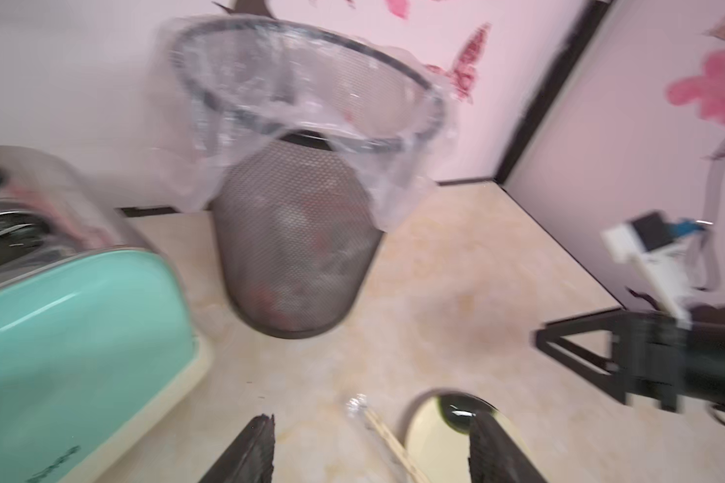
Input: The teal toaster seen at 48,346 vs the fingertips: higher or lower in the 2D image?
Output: higher
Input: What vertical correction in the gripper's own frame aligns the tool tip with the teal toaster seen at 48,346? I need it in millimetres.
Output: down 46 mm
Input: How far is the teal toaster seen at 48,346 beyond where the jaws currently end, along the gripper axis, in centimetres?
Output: ~8.4 cm
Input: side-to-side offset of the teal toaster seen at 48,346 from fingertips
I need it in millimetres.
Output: left 185 mm
